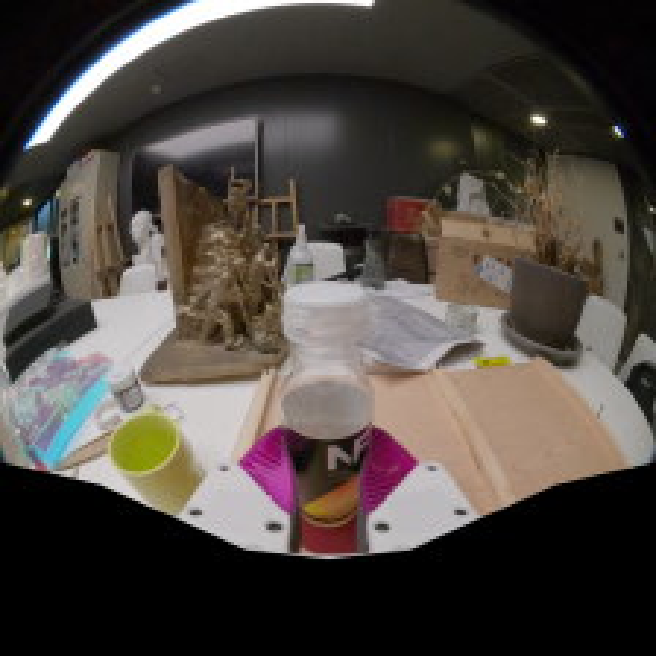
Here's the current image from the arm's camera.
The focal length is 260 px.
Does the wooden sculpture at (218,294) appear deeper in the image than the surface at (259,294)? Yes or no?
No
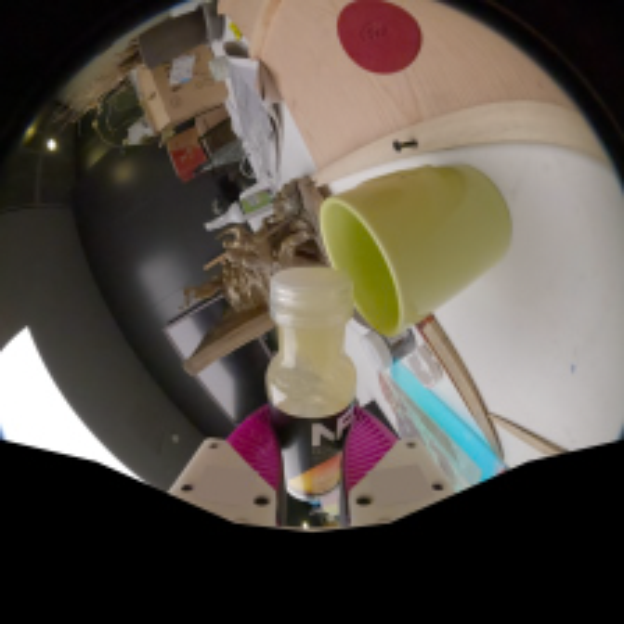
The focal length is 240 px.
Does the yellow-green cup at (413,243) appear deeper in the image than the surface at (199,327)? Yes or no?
No
